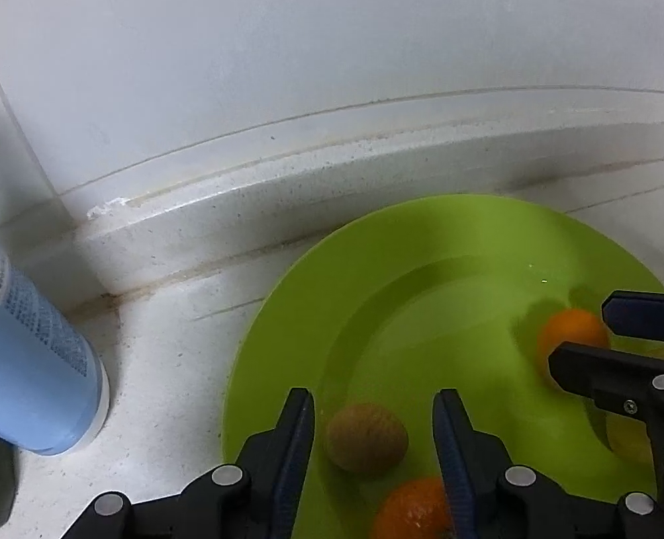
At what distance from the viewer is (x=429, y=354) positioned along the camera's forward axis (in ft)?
0.535

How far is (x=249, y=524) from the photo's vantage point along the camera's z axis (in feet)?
0.224

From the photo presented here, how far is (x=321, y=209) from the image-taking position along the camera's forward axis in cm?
20.1

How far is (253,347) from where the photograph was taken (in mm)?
152

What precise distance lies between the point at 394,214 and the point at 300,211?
0.046m

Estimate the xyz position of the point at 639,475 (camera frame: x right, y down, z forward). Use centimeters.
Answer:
(12.8, 8.6, 11.8)

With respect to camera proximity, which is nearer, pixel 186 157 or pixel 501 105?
pixel 186 157

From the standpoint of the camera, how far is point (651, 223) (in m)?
0.214

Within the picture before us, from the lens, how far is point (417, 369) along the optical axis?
159 millimetres

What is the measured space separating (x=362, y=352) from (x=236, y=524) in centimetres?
10.2

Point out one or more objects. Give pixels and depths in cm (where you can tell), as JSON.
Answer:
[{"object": "larger orange", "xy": [418, 536], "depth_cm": 9.2}, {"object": "lime-green plate", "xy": [311, 311], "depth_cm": 16.5}, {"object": "small orange", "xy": [570, 331]}, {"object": "small brown fruit", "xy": [366, 438], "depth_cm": 12.7}]

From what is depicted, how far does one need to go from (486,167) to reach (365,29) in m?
0.108

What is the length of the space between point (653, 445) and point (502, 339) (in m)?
0.099

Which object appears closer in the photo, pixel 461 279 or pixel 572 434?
pixel 572 434

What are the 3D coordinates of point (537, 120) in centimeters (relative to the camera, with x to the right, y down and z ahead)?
(11.6, -8.9, 20.1)

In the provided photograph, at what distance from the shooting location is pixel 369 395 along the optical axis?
0.154m

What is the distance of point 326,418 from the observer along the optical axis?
145 millimetres

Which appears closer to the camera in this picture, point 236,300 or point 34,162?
point 34,162
